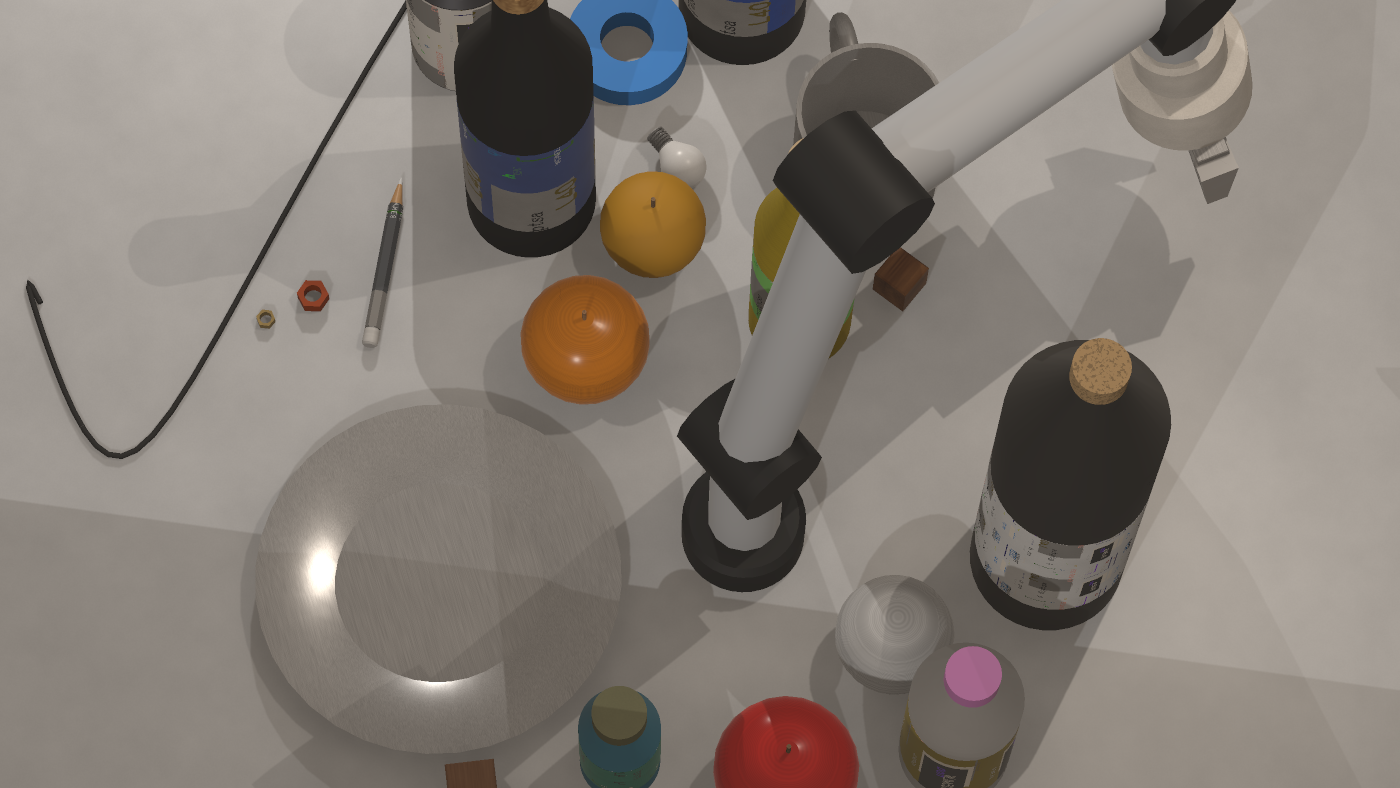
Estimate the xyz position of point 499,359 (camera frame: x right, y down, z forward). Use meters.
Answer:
(-0.116, -0.020, 2.479)

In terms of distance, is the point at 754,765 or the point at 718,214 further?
the point at 718,214

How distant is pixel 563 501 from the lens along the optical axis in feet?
8.00

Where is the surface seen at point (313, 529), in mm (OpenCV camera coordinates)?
(-219, 77, 2431)

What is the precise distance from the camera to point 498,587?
242.8 cm

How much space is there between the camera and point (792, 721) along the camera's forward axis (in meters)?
2.33

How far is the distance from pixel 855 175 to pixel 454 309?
50.7 cm

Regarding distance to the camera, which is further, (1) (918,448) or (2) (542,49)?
(1) (918,448)

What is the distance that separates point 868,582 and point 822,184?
1.331ft

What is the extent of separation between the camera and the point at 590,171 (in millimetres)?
2443

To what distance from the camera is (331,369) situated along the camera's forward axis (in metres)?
2.48

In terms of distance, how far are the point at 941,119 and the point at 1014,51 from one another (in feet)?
0.21

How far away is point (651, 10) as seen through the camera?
2536 mm

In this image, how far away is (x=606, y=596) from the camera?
2.42 meters

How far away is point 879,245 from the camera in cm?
205.1

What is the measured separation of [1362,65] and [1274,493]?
0.909ft

